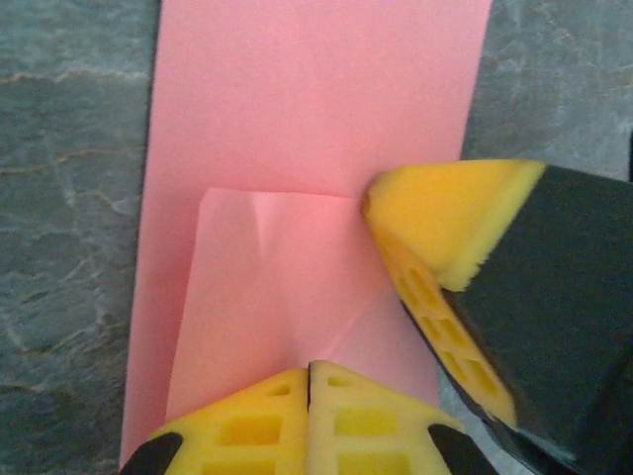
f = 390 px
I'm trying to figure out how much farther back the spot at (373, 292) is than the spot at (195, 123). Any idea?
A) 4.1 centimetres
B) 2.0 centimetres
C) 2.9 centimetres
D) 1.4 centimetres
A)
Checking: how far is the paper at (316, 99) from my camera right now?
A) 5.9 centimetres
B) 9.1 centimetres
B)
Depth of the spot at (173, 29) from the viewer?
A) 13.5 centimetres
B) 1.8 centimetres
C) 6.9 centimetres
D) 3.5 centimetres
C)
